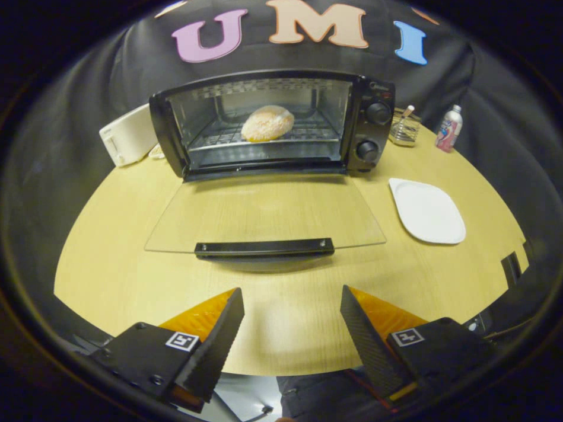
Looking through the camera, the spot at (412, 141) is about 408 mm away.
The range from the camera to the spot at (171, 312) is 162 mm.
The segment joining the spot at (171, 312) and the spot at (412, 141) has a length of 638 mm.
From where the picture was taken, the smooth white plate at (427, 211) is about 241 mm away.
